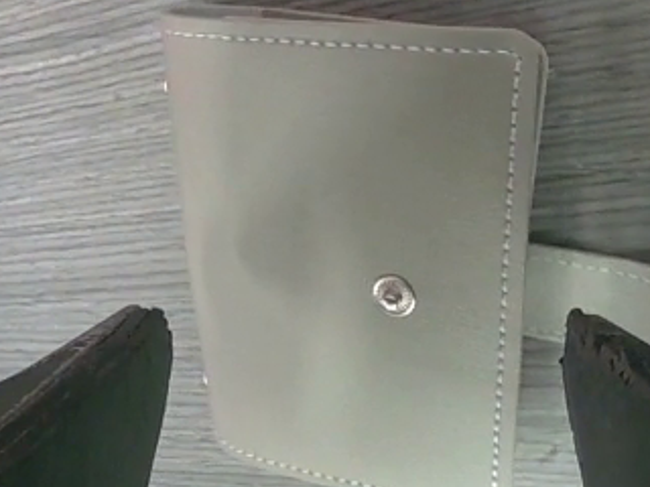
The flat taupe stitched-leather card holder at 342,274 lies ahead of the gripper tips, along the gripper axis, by 1.7 cm.
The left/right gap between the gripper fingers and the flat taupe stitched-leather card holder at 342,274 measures 0.5 cm to the left.
